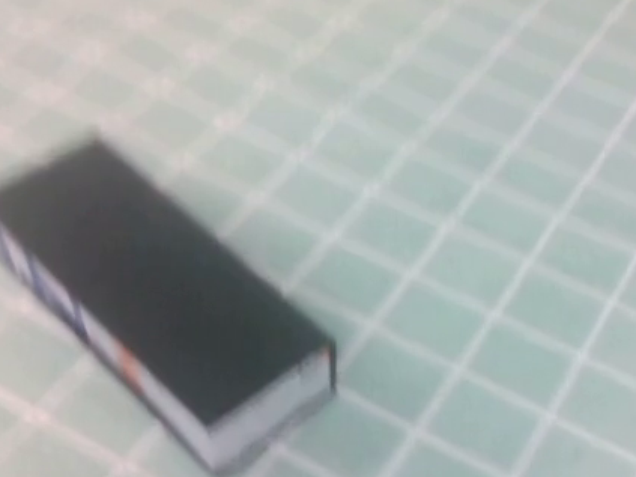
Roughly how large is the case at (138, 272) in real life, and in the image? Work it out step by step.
Real span: about 17.8 cm
Endpoints: (33, 167), (291, 425)
Span in pixels = sqrt((291 - 33)^2 + (425 - 167)^2) = 365 px
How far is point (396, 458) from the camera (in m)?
0.402
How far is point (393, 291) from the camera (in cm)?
46.5
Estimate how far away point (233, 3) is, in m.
0.614
